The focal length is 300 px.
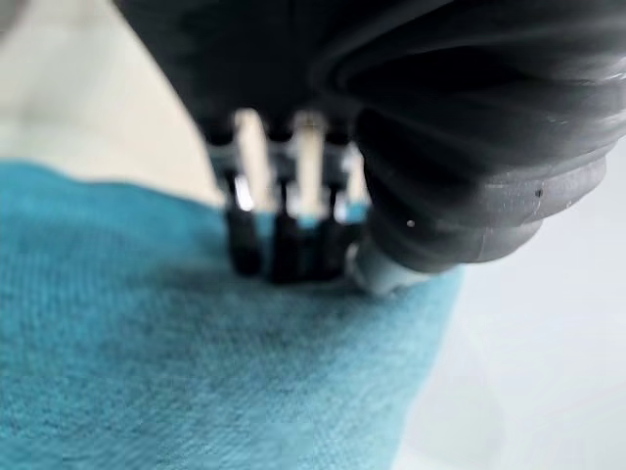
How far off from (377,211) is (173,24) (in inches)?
2.43

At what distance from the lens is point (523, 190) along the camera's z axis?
6.2cm

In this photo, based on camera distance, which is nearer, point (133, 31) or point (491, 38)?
point (491, 38)

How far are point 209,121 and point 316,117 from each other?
33 mm

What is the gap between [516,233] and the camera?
2.80 inches

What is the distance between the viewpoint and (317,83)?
0.074 meters

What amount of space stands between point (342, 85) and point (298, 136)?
0.035m

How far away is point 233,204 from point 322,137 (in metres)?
0.040

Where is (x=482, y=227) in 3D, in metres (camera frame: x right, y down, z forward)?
(0.035, -0.005, 0.067)

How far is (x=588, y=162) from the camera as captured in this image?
0.199 feet

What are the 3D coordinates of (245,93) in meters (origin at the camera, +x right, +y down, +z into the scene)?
(-0.020, -0.044, 0.084)

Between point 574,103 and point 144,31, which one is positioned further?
point 144,31

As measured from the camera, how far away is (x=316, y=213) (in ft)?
0.386

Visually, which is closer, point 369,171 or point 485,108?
point 485,108

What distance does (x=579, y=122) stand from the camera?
0.051 metres

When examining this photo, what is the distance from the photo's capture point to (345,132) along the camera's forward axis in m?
0.101

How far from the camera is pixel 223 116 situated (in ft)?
0.301

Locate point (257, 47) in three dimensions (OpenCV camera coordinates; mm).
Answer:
(-14, -47, 71)

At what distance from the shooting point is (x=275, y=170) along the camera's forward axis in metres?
0.110

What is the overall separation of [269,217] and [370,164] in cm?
6.6
